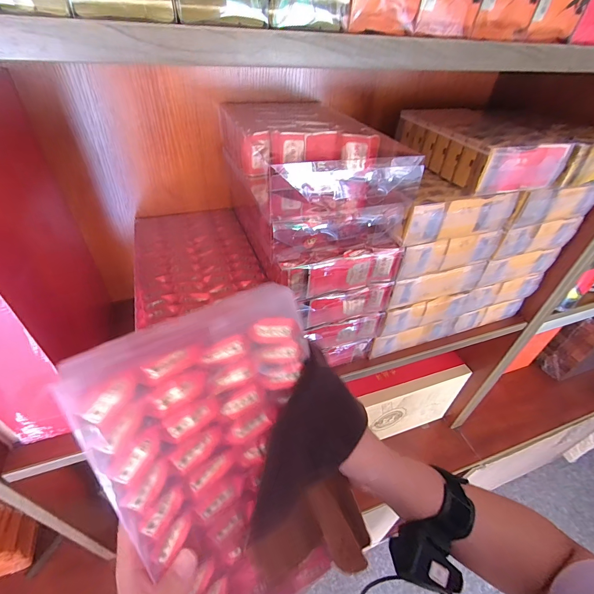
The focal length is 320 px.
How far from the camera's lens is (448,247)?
43.9cm

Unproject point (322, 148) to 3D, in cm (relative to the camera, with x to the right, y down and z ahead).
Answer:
(3.2, -19.0, 40.4)

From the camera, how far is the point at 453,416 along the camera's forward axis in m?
0.918

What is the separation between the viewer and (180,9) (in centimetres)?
19.7

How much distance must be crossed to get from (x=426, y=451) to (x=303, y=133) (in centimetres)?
88.3

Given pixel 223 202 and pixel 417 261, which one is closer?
pixel 417 261

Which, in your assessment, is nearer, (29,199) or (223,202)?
(29,199)

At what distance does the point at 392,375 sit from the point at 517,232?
0.435 metres

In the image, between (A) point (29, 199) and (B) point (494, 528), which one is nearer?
(B) point (494, 528)

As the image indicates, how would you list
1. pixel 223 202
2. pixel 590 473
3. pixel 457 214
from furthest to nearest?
pixel 590 473 > pixel 223 202 > pixel 457 214

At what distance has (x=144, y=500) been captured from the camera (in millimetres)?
212

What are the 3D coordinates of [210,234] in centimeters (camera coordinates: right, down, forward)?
(-13.9, -10.0, 51.0)

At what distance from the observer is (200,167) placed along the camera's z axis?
516 millimetres

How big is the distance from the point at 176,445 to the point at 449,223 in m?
0.391

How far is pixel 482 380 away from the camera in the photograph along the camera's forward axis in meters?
0.781

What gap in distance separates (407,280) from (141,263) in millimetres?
370

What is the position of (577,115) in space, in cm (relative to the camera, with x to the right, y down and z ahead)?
(51.2, -33.1, 57.7)

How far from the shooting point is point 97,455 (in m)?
0.198

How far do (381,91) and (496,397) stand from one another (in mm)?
958

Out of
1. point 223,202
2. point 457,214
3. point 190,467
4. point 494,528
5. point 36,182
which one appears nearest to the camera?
point 190,467

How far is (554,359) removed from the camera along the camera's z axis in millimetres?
1065

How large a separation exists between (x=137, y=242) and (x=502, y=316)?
2.213 feet

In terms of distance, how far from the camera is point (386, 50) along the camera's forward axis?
231 mm
